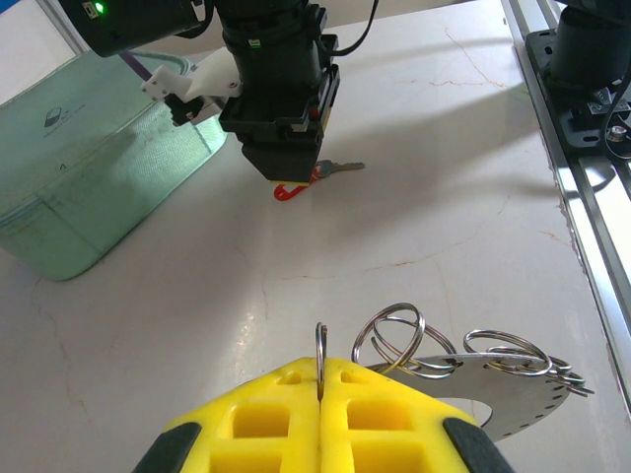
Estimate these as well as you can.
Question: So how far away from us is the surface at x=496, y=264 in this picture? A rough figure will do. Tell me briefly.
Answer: 27 centimeters from the camera.

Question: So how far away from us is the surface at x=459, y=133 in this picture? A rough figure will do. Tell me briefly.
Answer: 36 centimeters from the camera.

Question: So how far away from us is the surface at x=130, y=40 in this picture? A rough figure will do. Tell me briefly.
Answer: 20 centimeters from the camera.

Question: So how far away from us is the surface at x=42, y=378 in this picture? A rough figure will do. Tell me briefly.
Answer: 30 centimeters from the camera.

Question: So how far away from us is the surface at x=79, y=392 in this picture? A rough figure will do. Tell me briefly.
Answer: 29 centimeters from the camera.

